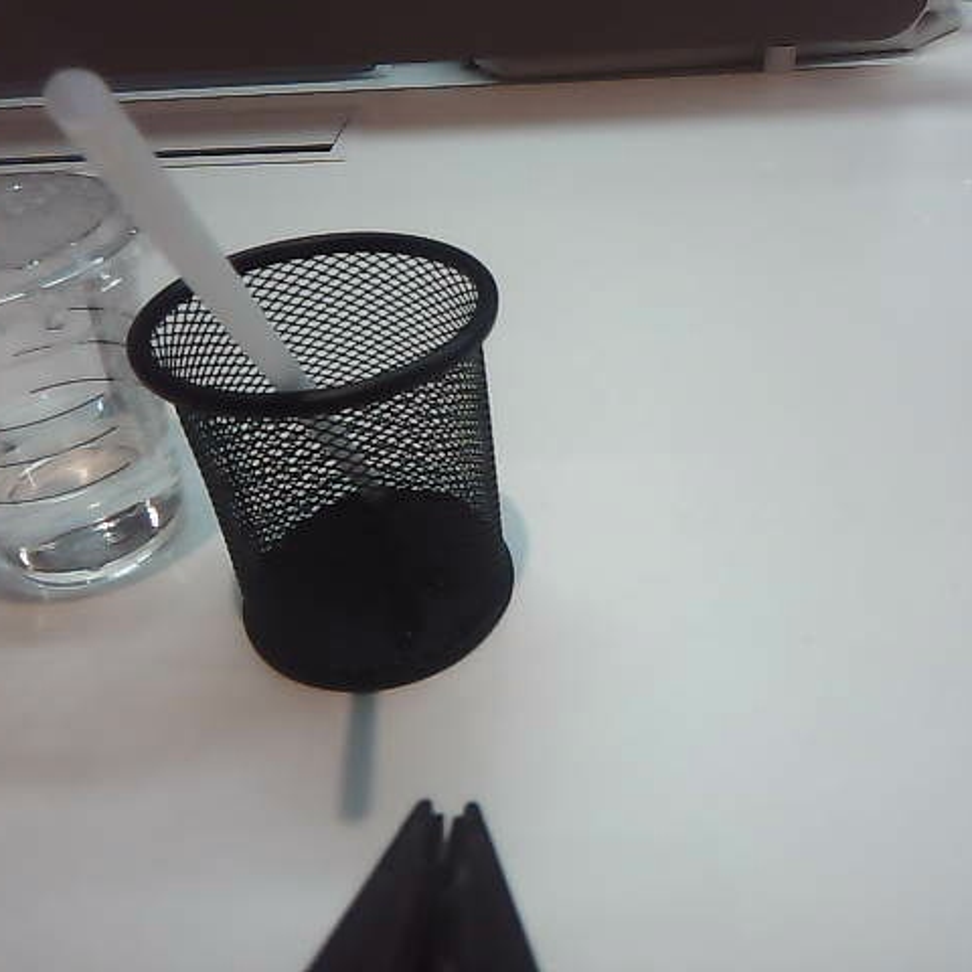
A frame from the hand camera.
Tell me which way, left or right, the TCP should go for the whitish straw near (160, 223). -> left
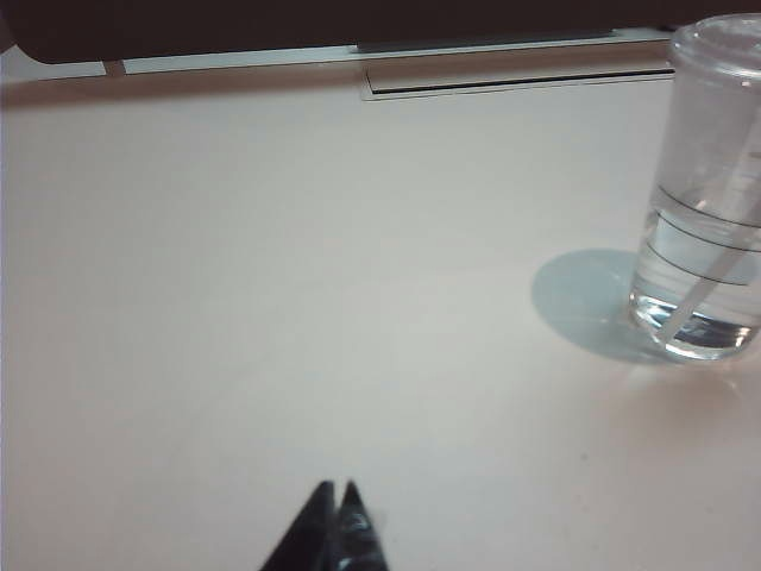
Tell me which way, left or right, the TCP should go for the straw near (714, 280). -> right
